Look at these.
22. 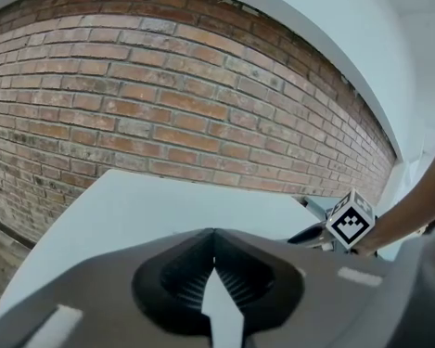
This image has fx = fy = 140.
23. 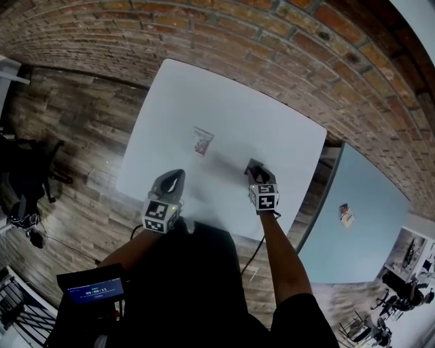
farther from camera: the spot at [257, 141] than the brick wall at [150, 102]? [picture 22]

yep

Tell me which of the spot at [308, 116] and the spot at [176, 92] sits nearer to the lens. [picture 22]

the spot at [176, 92]

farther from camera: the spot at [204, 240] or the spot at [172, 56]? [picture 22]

the spot at [172, 56]

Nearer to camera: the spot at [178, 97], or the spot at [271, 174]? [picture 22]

the spot at [178, 97]

